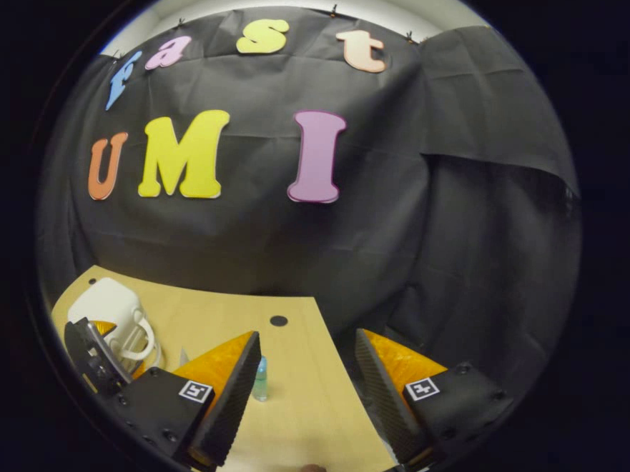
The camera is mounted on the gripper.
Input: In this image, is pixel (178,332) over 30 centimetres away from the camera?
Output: Yep.
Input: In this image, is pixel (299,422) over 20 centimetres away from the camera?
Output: Yep.
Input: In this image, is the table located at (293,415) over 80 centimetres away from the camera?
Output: Nope.
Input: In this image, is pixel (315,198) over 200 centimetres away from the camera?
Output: Nope.
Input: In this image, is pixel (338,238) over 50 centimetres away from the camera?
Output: Yep.
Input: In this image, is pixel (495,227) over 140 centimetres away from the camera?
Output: Nope.
